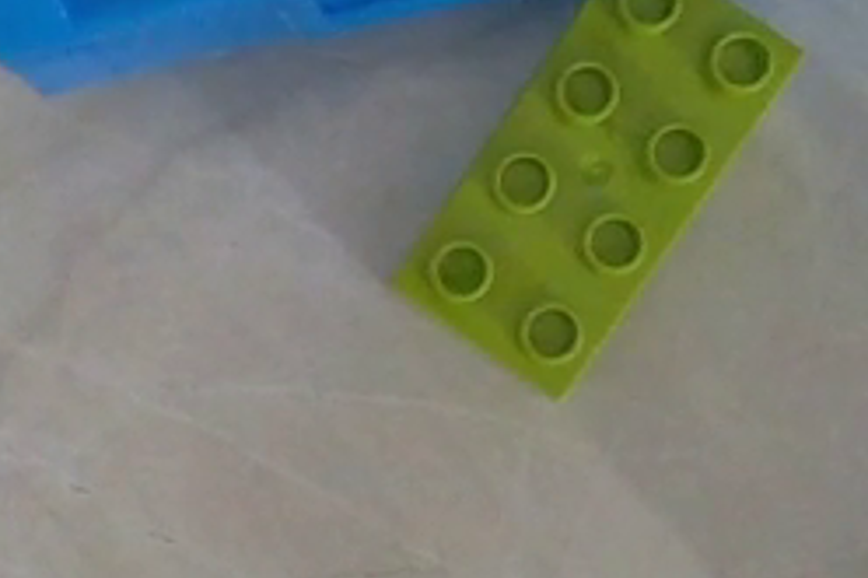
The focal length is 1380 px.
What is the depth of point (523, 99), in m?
0.206
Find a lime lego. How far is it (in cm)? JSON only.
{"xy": [600, 173], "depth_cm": 20.4}
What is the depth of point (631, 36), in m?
0.204
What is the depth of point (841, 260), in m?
0.220
